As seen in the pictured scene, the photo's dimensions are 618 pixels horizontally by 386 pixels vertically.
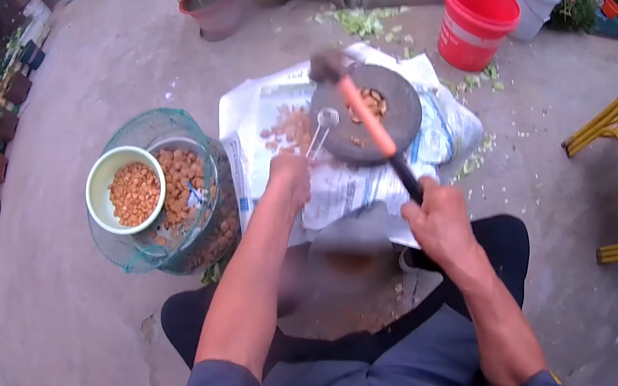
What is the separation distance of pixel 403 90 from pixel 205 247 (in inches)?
23.34

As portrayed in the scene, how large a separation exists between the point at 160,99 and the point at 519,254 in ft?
5.162

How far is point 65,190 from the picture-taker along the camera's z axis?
4.233 ft

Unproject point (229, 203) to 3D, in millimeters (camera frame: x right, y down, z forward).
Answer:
(-203, 27, 749)

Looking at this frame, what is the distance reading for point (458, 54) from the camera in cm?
103.3

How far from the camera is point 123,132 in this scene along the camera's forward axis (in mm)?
700

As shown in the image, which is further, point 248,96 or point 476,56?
point 476,56

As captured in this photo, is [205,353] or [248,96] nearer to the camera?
[205,353]

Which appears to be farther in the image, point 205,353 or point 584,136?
point 584,136

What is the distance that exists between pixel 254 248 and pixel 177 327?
34.6 cm

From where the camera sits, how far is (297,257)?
847mm

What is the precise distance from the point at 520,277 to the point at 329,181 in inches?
16.29

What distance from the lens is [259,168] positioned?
59.7cm

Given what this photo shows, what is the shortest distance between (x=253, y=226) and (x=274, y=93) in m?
0.365

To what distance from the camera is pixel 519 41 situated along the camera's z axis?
3.781 ft

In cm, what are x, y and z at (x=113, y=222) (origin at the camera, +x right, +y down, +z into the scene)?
(-54.0, 8.4, 69.3)

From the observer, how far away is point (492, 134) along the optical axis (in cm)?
103.4

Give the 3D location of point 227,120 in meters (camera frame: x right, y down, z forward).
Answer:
(-0.189, -0.166, 0.657)

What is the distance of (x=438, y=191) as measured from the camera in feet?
1.076

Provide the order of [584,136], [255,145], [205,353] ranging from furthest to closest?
[584,136], [255,145], [205,353]

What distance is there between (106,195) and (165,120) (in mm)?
281

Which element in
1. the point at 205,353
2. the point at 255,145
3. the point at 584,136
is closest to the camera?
the point at 205,353

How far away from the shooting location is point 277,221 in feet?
1.304
